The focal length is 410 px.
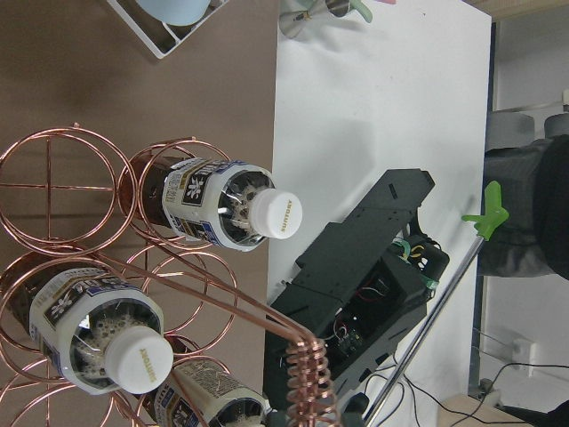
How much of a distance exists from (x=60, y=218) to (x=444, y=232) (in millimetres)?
792

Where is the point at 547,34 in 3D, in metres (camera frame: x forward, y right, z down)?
(1.971, 1.258, -0.872)

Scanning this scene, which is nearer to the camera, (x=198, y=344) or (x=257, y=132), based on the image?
(x=198, y=344)

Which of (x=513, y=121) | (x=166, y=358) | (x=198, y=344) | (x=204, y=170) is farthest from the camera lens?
(x=513, y=121)

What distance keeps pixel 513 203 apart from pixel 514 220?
0.044 meters

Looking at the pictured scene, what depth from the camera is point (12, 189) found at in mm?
380

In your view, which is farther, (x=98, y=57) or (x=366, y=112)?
(x=366, y=112)

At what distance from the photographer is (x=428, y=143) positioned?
889mm

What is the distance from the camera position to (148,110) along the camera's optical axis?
1.463 ft

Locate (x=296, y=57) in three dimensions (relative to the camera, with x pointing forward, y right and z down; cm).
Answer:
(67.7, 1.9, -26.0)

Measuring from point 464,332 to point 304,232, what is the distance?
57.2 cm

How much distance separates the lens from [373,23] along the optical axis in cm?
77.4

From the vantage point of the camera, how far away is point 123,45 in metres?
0.428

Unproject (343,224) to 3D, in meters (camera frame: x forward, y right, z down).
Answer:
(0.708, 0.100, 0.015)

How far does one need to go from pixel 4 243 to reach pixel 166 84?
0.226m

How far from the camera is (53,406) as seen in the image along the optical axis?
0.410 metres

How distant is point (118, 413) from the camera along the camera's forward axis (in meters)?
0.446

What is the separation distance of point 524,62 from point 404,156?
1.675 metres

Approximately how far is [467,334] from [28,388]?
94.2 cm

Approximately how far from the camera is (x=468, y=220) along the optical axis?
963 millimetres

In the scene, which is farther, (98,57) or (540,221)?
(540,221)

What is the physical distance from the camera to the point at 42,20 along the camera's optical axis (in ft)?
1.265

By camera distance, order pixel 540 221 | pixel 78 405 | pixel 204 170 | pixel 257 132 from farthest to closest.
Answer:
pixel 540 221
pixel 257 132
pixel 78 405
pixel 204 170
